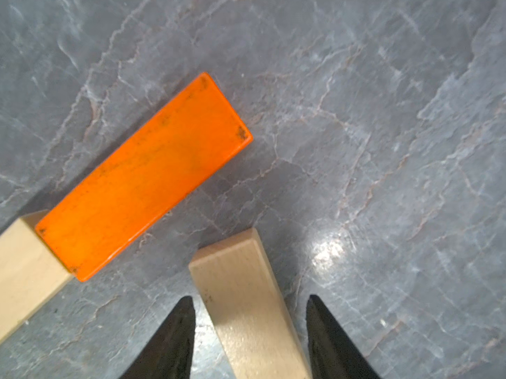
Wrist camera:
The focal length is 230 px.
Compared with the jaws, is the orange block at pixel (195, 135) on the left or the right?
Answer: left
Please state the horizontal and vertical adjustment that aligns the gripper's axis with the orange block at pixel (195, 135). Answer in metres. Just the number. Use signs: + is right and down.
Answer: [-0.022, -0.063]
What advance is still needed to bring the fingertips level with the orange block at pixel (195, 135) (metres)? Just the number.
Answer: 0.023
